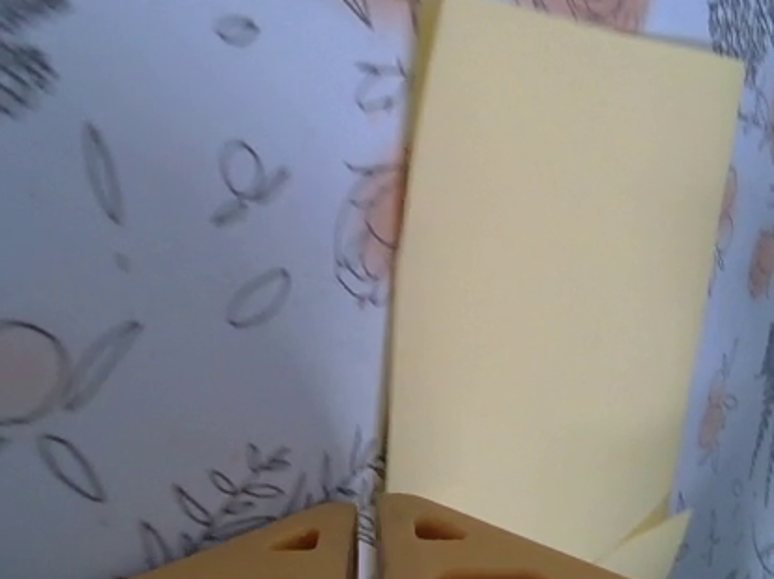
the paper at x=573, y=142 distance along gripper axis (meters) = 0.043
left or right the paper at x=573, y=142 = right
